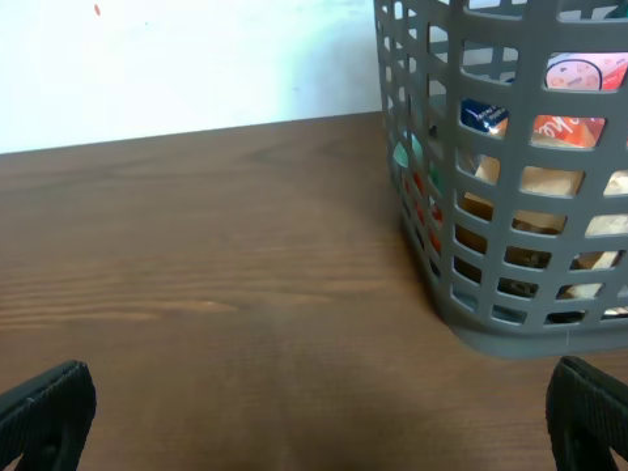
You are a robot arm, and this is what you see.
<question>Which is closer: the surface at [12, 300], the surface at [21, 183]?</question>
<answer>The surface at [12, 300].</answer>
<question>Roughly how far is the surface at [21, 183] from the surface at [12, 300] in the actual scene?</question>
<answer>9.2in.</answer>
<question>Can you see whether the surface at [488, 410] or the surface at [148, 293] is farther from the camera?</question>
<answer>The surface at [148, 293].</answer>
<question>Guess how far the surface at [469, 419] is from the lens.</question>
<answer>9.7in.</answer>
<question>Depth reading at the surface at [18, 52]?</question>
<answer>20.7in.</answer>
